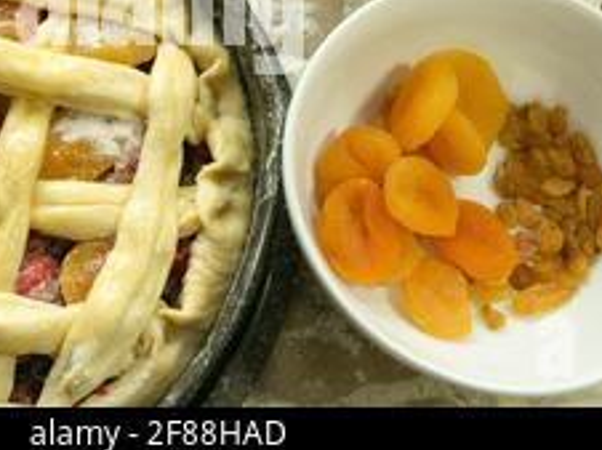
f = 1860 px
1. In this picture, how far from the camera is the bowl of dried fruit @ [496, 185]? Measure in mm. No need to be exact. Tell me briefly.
Around 754mm.
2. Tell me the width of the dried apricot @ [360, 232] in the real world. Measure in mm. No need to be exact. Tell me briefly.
Roughly 40mm.
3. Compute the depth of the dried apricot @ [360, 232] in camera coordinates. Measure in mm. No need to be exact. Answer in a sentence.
Its depth is about 705mm.
